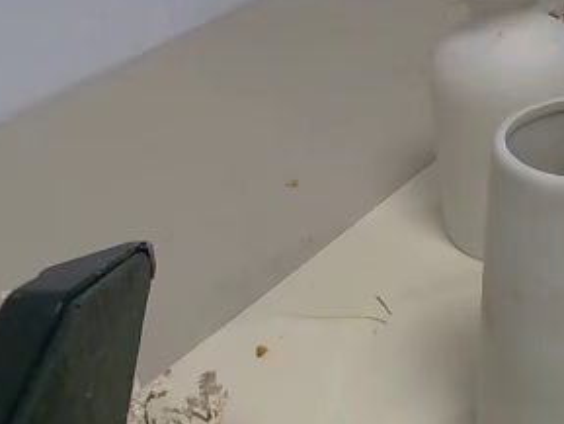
Input: Please determine how far apart the spot at x=205, y=393 and the spot at x=434, y=360 are. (in inches)
Output: 4.8 inches
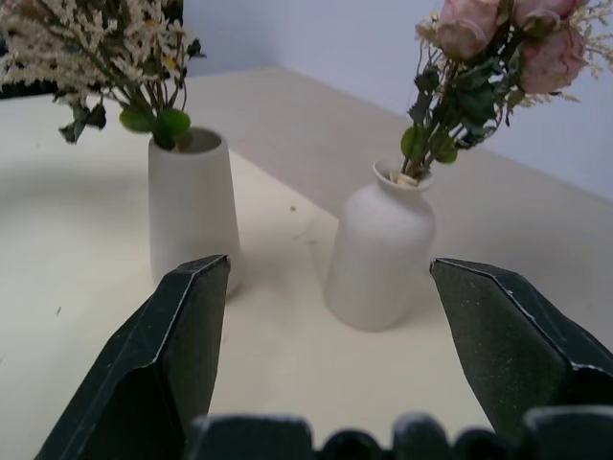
Input: Please determine how far apart the spot at x=183, y=145 and the spot at x=165, y=349 are. (in inches)
Output: 9.9 inches
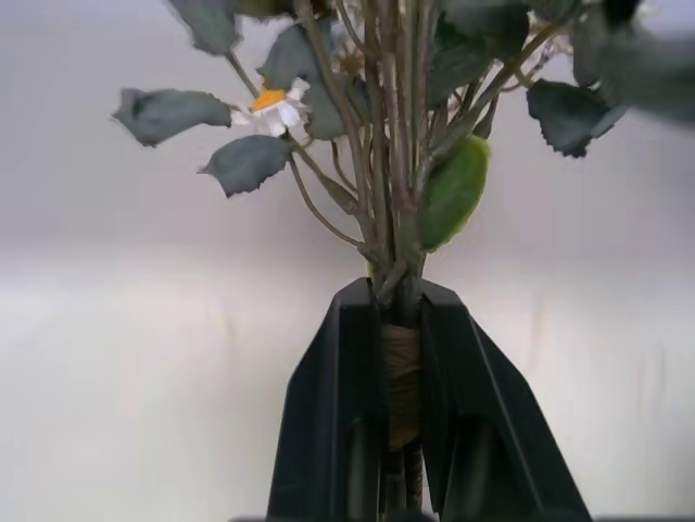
Input: Please determine how far apart the spot at x=313, y=86 and the spot at x=434, y=173 are. (in inches)
Output: 1.3 inches
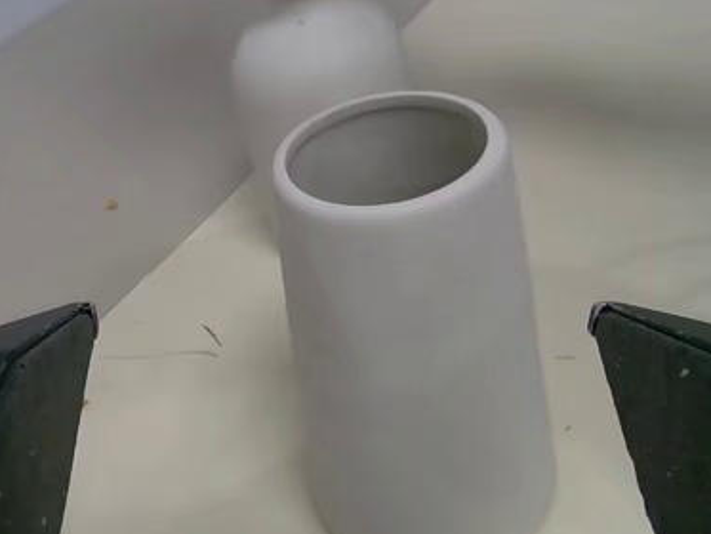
Input: Please determine how far apart the spot at x=31, y=380 and the spot at x=164, y=380 are. (in inches)
Output: 10.3 inches
